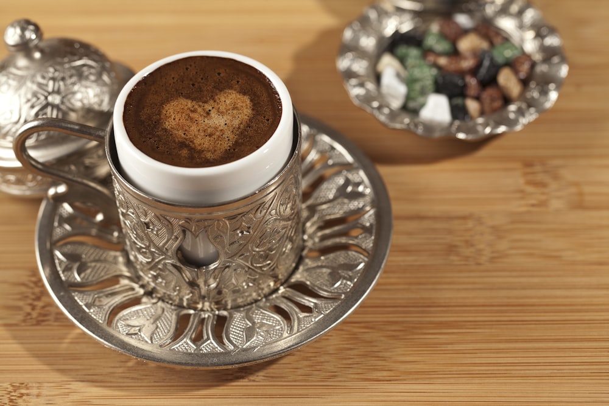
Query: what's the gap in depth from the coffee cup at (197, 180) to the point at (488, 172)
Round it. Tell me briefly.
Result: The point at (488, 172) sits 10 cm further back.
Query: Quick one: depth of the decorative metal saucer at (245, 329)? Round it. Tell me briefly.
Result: About 32 cm from the camera.
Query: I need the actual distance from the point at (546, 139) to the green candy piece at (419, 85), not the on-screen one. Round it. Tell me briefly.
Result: Best guess: 6 cm.
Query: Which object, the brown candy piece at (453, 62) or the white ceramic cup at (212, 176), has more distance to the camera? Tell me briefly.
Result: I think the brown candy piece.
